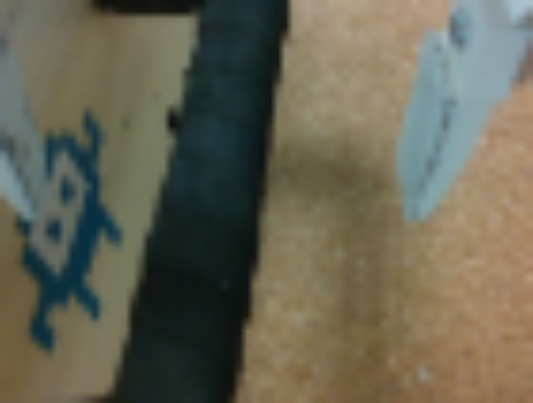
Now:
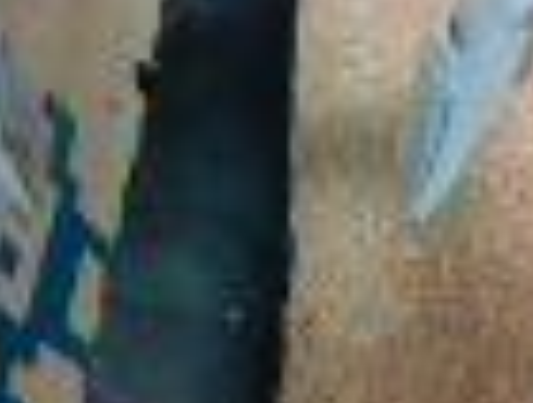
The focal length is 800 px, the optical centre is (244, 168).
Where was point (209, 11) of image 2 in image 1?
[220, 86]
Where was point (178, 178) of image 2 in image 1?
[193, 197]
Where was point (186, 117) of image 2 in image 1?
[200, 158]
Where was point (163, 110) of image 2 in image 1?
[186, 150]
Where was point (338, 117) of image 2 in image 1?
[297, 144]
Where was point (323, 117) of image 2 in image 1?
[285, 143]
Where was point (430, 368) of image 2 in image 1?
[342, 345]
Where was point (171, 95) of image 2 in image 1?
[191, 141]
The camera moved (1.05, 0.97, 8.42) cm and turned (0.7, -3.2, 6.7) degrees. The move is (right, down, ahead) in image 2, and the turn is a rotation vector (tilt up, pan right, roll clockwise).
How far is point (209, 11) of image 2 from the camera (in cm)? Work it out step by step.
Match in image 1: (220, 86)
Lens distortion: small
With the camera's turn undone = (220, 86) rotated by (-0.7, 3.2, -6.7) degrees = (256, 97)
Disparity in y = 97 − 11 = 86 px
Pixels from centre = 97 − 168 = -71 px
Depth = (focal length × move down − pixels from centre × move ahead) / disparity = (800 × 0.97 − (-71) × 8.42) / 86 = (776 − (-597.82)) / 86 = 1373.82 / 86 = 16.0 cm
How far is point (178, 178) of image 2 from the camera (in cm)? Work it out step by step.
Match in image 1: (193, 197)
Lens distortion: small
With the camera's turn undone = (193, 197) rotated by (-0.7, 3.2, -6.7) degrees = (242, 210)
Disparity in x = 242 − 178 = 64 px
Pixels from centre = 242 − 244 = -2 px
Depth = (focal length × move right − pixels from centre × move ahead) / disparity = (800 × 1.05 − (-2) × 8.42) / 64 = (840 − (-16.84)) / 64 = 856.84 / 64 = 13.4 cm
